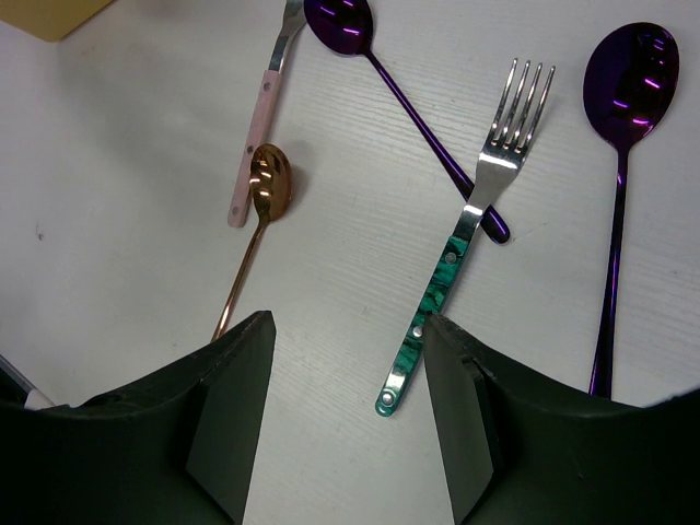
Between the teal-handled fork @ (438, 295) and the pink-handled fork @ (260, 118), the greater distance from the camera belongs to the pink-handled fork.
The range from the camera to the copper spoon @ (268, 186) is 28 centimetres.
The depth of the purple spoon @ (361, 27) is 27 centimetres.
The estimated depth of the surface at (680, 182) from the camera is 21 centimetres.
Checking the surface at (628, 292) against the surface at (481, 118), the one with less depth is the surface at (628, 292).
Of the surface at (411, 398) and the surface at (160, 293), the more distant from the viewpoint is the surface at (160, 293).
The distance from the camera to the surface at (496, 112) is 25 centimetres.
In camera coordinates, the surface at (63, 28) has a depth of 42 centimetres.
